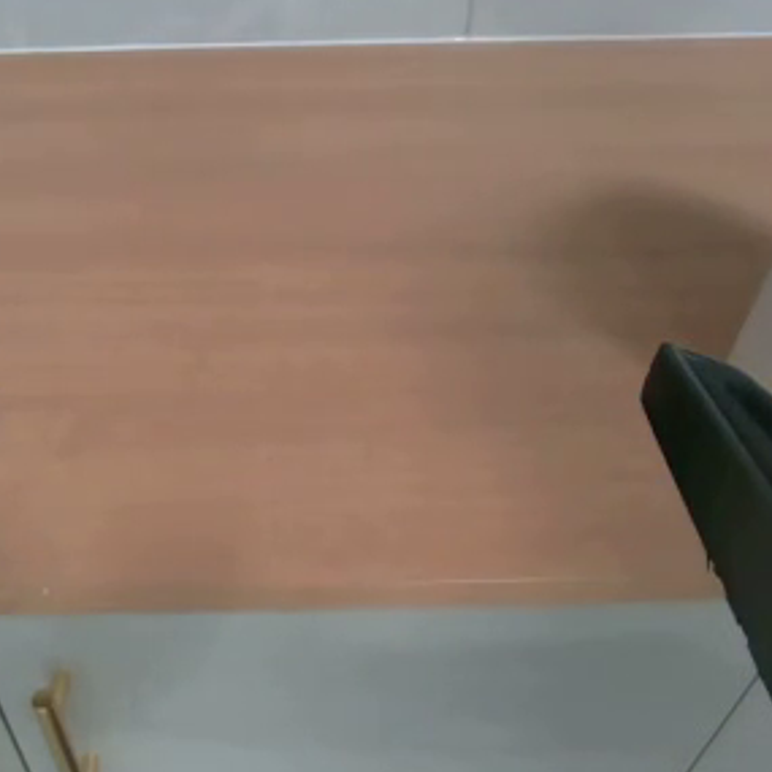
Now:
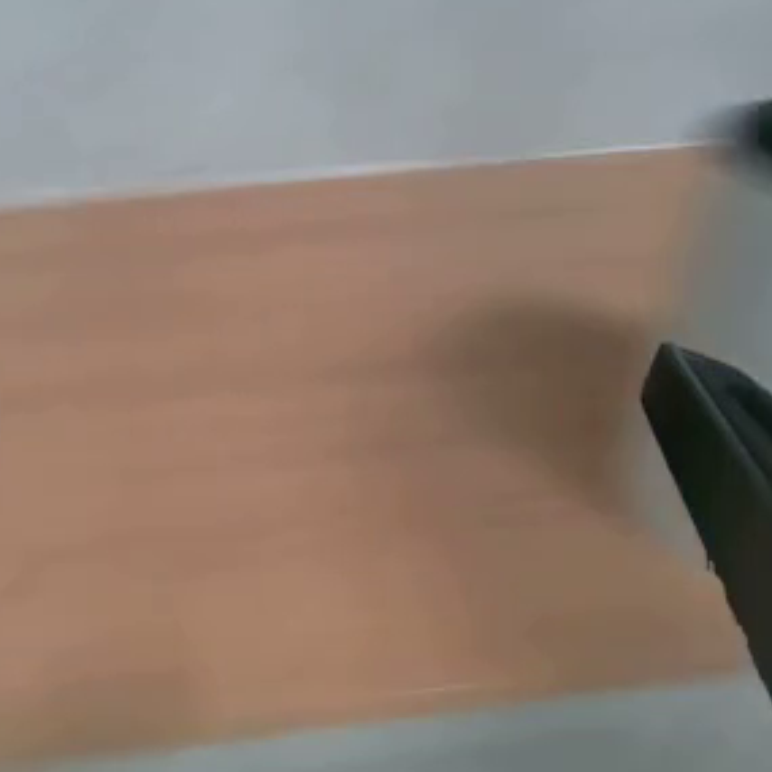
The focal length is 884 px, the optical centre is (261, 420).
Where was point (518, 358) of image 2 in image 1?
[614, 247]
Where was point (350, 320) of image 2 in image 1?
[435, 195]
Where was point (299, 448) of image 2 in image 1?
[370, 322]
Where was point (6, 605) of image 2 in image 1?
[58, 456]
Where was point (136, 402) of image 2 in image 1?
[203, 263]
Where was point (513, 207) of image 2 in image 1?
[621, 87]
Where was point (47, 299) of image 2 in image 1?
[116, 152]
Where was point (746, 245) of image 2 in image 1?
out of view
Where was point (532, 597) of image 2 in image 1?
[607, 493]
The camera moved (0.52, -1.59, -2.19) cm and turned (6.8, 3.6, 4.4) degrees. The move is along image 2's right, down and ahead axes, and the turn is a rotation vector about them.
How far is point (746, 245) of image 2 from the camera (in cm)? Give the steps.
Same point in image 1: out of view, so can't triangulate
Depth ≈ 36.5 cm
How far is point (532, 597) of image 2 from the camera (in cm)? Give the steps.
Same point in image 1: (607, 493)
Lens distortion: small
Without the rotation = (607, 493) rotated by (-6.8, -3.6, -4.4) degrees = (558, 573)
Shift in x = 558 - 532 = 26 px
Pixels from centre = 558 - 261 = 297 px
Depth = (focal length · move right - pixels from centre · move ahead) / shift = (884 · 0.52 - 297 · (-2.19)) / 26 = (459.68 - (-650.43)) / 26 = 1110.11 / 26 = 42.7 cm
